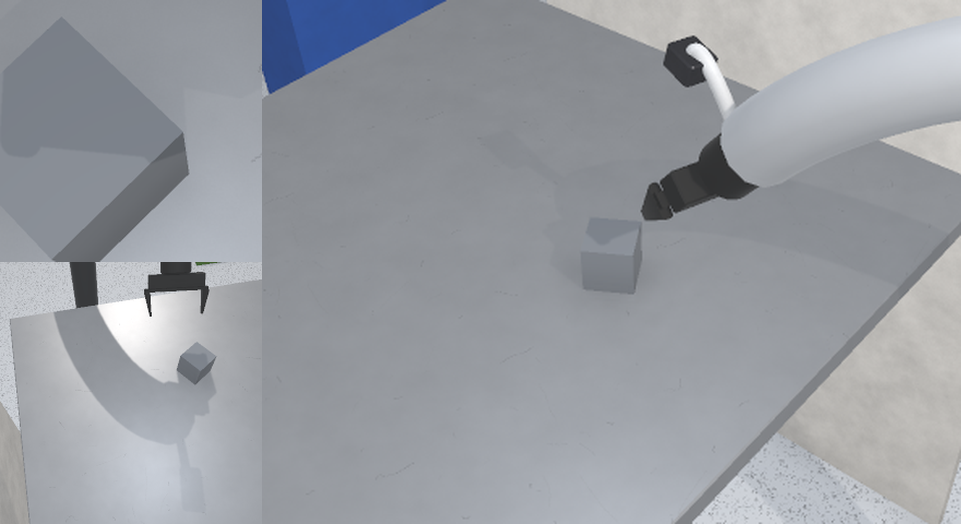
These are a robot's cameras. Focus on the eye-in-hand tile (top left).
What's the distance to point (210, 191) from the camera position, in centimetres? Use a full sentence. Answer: Point (210, 191) lies at roughly 26.0 cm from the camera.
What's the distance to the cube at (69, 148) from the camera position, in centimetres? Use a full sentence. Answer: The cube at (69, 148) lies at roughly 21.5 cm from the camera.
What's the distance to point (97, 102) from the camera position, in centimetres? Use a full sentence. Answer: Point (97, 102) lies at roughly 21.8 cm from the camera.
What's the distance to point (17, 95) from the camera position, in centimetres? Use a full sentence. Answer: Point (17, 95) lies at roughly 22.1 cm from the camera.
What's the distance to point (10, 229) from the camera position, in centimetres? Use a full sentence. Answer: Point (10, 229) lies at roughly 26.4 cm from the camera.
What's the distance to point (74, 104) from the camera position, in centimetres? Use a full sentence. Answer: Point (74, 104) lies at roughly 21.8 cm from the camera.
